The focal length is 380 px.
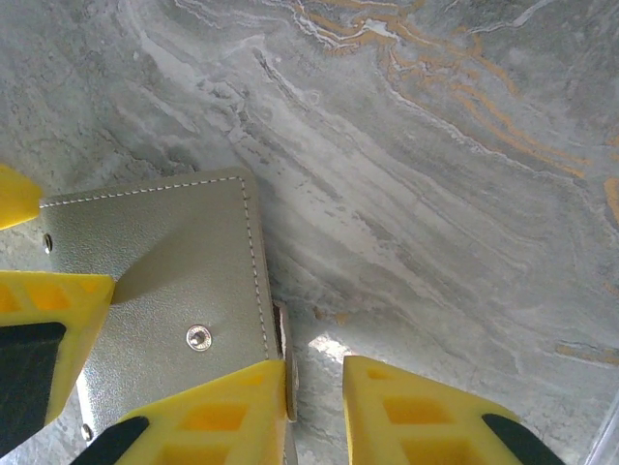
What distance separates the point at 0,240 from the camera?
0.16 m

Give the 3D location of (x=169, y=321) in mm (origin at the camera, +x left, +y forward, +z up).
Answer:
(46, 122, -29)

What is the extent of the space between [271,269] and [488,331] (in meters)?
0.07

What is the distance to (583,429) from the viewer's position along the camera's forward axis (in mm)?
113

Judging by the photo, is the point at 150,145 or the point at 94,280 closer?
the point at 94,280

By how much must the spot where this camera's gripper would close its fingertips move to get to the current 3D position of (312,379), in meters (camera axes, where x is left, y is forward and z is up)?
(0.000, 0.040, -0.016)

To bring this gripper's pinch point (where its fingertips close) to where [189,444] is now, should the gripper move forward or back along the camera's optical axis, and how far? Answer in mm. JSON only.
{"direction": "back", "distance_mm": 35}

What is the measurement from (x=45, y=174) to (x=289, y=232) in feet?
0.34

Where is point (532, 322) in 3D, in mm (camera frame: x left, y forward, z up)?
(-66, 112, -27)

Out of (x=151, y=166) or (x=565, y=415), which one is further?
(x=151, y=166)

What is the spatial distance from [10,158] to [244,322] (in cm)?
12.3

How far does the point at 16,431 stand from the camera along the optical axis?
9.4 cm

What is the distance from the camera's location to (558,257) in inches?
4.25

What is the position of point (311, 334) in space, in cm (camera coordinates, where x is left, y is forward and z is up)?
(0.0, 13.1, -3.5)

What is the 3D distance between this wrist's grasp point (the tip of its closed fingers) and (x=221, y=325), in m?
0.04

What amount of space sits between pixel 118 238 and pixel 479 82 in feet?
0.40

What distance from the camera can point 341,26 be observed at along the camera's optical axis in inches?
4.49

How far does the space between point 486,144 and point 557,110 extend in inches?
0.77

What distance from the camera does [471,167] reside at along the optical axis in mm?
110

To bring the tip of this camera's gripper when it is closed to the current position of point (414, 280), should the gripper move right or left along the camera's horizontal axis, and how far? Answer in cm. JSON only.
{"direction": "right", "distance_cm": 3.2}

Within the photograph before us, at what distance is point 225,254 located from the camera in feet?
0.38

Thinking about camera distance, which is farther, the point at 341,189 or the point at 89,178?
the point at 89,178

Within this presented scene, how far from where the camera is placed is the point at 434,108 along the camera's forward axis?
11.1 cm

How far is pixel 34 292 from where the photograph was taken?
0.311 ft

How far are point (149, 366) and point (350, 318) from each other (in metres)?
0.07
